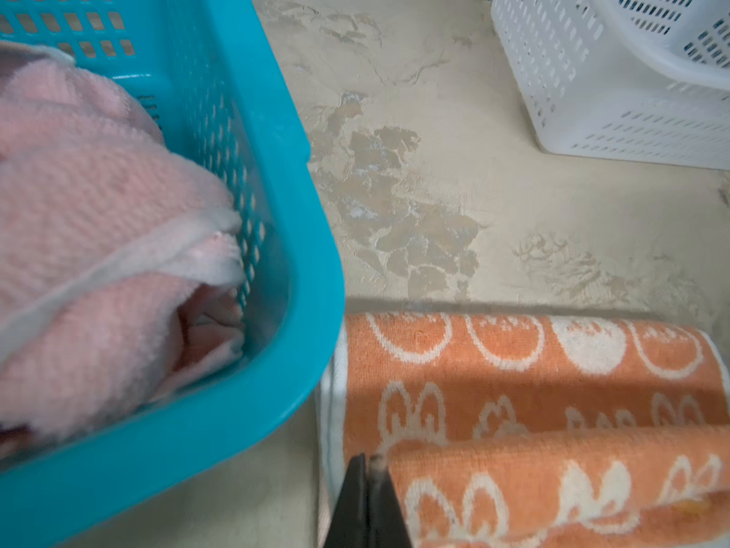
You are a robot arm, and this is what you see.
estimated depth of the surface at (324,455) = 13.8 centimetres
the surface at (590,167) camera distance = 28.4 centimetres
depth of the surface at (508,32) = 29.5 centimetres
3D dist the surface at (590,167) to the surface at (324,455) = 32.1 centimetres
the surface at (518,306) / the surface at (405,356) distance = 10.3 centimetres
the surface at (367,122) to the surface at (405,356) depth separation = 8.4 centimetres
camera depth of the surface at (518,306) = 21.3 centimetres
